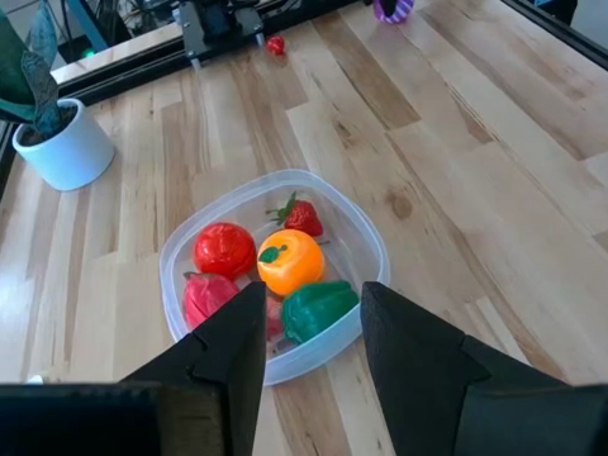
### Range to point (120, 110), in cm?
61.1 centimeters

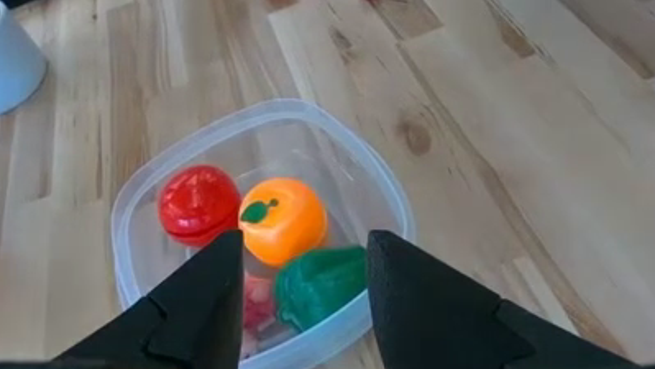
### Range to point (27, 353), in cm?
33.5 centimeters

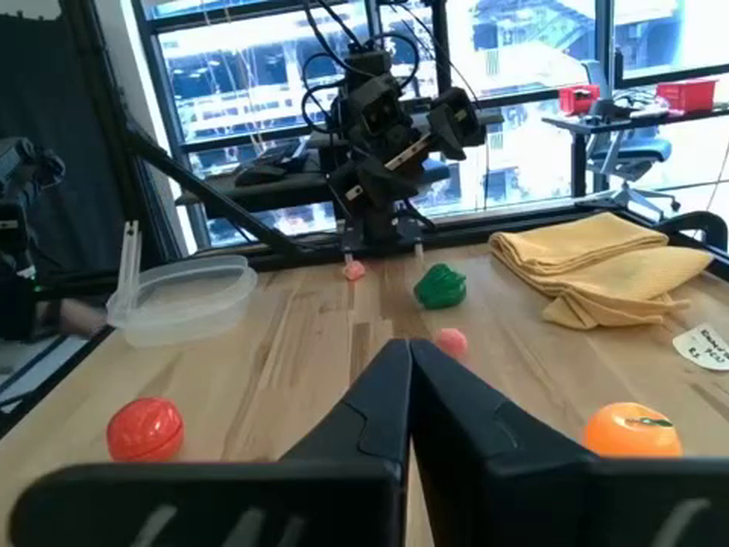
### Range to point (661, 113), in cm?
245.1 centimeters

